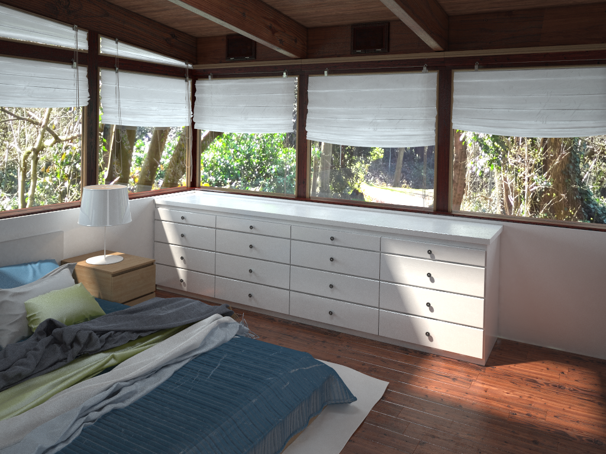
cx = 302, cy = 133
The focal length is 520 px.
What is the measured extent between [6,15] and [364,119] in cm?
294

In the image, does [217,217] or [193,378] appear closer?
[193,378]

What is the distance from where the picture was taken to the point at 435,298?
3.66m

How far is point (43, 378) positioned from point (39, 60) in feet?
8.15

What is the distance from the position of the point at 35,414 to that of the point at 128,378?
0.42m

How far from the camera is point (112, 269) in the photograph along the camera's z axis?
3858mm

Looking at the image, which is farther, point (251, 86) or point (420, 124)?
point (251, 86)

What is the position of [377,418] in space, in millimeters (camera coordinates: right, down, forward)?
(416, 1586, 2867)

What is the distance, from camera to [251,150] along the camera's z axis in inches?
208

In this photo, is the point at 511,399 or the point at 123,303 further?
the point at 123,303

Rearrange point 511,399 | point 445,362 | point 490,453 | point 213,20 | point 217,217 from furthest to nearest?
point 217,217 > point 213,20 > point 445,362 > point 511,399 > point 490,453

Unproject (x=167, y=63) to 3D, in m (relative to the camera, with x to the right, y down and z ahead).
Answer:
(-1.38, -0.71, 5.26)

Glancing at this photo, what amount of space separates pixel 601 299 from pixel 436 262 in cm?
121

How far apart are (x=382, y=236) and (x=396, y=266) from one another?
0.24 metres

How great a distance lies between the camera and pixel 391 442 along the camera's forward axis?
8.71 ft

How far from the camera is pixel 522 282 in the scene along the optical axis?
3.93m

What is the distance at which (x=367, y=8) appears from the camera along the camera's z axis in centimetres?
433

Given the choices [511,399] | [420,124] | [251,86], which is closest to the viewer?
[511,399]

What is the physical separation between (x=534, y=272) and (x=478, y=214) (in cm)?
59

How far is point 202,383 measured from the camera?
2617 mm

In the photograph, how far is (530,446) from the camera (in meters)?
2.64

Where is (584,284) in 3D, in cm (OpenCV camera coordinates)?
(203, 109, 372)

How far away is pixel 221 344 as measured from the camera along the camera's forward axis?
3082 millimetres
